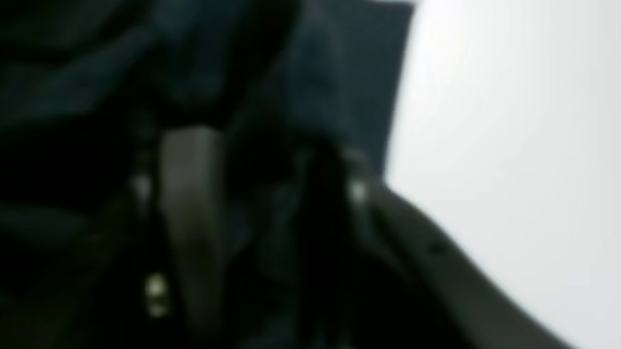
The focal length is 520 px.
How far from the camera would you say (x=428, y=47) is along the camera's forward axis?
0.180m

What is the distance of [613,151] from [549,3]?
5.4cm

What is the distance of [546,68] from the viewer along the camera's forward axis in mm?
181

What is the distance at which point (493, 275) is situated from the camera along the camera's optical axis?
0.544ft

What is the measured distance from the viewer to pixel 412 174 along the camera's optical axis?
0.171m

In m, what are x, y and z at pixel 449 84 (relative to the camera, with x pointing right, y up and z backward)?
(0.045, 0.029, -0.177)

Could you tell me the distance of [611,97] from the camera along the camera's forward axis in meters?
0.180

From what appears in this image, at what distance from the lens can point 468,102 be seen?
0.579 feet

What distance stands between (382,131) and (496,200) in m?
0.043

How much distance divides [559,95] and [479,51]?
30mm

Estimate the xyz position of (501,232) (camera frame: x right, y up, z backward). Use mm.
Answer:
(60, -19, -169)

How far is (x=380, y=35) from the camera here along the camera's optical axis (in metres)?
0.177

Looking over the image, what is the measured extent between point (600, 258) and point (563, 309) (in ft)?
0.067

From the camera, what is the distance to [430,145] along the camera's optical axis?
6.81 inches

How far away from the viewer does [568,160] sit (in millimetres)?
175

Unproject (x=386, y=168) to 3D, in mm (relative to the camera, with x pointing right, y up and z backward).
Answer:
(24, 2, -170)
